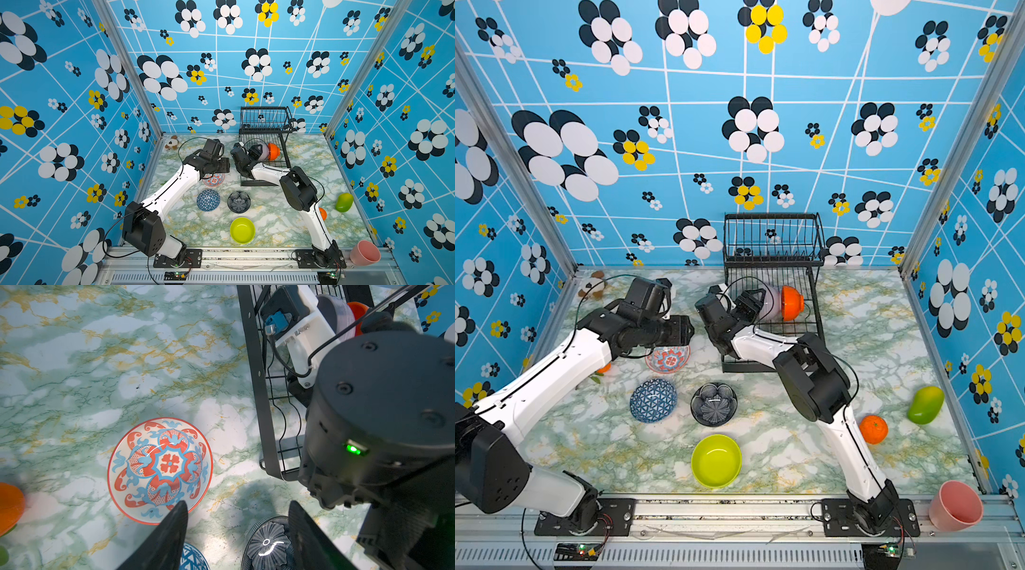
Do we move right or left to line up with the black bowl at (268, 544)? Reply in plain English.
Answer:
For alignment with the black bowl at (268, 544), the direction of travel is right.
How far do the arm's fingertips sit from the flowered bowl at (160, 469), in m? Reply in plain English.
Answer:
The flowered bowl at (160, 469) sits 0.191 m from the gripper's fingertips.
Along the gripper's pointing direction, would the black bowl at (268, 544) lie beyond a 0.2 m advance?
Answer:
no
